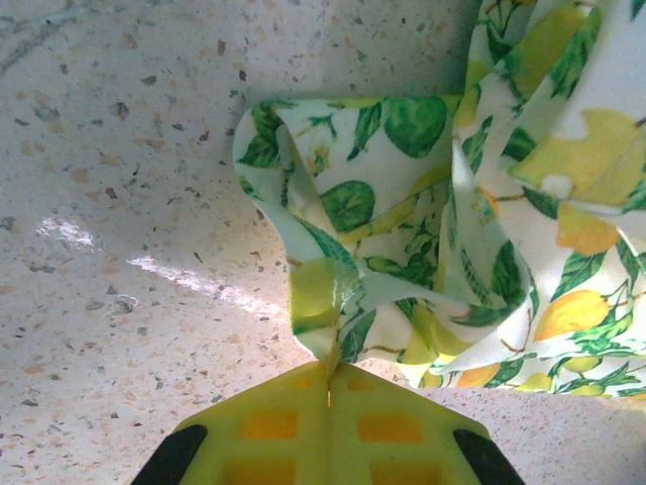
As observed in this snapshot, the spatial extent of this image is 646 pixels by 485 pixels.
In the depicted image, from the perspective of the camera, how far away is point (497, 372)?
161mm

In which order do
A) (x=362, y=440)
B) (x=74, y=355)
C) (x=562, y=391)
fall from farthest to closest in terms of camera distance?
(x=562, y=391)
(x=74, y=355)
(x=362, y=440)

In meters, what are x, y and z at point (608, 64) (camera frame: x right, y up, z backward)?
(0.049, 0.031, -0.067)

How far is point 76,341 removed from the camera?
106 millimetres

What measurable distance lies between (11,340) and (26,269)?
2.2 centimetres

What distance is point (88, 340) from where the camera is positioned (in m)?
0.107

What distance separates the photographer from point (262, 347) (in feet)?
0.424

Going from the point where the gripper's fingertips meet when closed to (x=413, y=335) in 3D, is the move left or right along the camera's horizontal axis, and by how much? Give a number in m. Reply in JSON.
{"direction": "right", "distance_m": 0.025}

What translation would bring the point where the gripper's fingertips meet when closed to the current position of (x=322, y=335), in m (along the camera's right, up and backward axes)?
(-0.001, 0.012, 0.000)

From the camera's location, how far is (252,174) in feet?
0.317

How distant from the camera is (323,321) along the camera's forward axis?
0.306ft

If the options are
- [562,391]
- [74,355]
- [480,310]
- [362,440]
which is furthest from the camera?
[562,391]

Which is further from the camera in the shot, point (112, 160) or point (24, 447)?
point (24, 447)

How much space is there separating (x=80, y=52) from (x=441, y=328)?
10.2 cm

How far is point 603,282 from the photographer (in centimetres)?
11.3

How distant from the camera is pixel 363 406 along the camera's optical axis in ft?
0.231

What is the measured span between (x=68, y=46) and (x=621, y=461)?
408 millimetres

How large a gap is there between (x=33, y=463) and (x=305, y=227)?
0.371 ft

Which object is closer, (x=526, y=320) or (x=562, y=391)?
(x=526, y=320)

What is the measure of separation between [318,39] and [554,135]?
0.184 ft

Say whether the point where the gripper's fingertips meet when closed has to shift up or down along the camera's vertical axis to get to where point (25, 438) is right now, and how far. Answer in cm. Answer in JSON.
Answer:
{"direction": "down", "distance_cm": 2.3}

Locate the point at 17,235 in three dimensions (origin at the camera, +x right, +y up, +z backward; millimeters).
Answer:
(-71, 1, -90)

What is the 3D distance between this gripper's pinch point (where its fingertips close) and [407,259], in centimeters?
4.7

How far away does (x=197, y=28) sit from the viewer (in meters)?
0.083

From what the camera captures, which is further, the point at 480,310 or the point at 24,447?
the point at 24,447

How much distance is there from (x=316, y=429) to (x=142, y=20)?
8.5 centimetres

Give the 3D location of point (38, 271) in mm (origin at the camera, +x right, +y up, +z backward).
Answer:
(-69, -7, -95)
